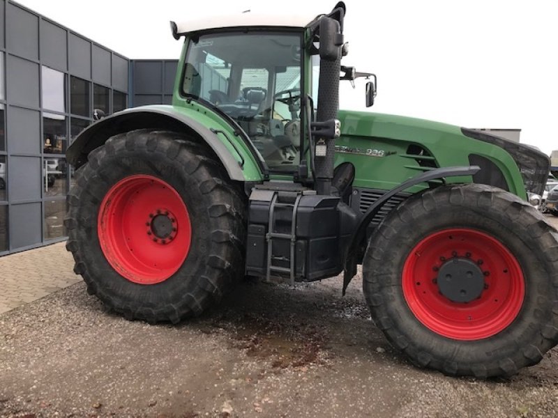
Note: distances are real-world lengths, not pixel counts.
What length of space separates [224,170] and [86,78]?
19.1 feet

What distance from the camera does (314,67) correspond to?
3758mm

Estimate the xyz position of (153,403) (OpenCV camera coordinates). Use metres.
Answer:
(-0.71, 1.11, 2.57)

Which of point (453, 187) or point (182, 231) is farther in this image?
point (182, 231)

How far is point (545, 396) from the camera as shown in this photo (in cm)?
270

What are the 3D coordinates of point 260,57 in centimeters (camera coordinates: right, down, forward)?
(-16, -128, 384)

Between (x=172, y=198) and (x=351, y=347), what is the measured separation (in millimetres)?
1919

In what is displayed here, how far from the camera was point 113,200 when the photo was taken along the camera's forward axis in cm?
397

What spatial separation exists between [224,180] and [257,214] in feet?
1.40

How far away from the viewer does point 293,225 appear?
3.31 metres

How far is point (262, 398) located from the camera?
263 centimetres

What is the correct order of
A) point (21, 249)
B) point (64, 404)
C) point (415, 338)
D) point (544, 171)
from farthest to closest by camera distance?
point (21, 249) → point (544, 171) → point (415, 338) → point (64, 404)

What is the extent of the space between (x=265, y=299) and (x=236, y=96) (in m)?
2.01

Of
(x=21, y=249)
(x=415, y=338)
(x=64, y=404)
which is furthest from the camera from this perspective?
(x=21, y=249)

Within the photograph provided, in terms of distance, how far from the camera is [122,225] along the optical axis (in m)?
4.11

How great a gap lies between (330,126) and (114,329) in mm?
2327

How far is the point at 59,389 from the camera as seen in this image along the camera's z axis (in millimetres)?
2707

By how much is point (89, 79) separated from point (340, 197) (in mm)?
6509

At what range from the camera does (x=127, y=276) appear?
388cm

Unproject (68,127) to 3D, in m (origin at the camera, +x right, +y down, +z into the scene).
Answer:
(-3.64, -1.42, 7.85)

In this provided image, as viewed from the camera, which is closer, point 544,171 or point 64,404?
point 64,404

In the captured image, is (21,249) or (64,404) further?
(21,249)

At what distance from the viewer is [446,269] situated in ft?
10.1
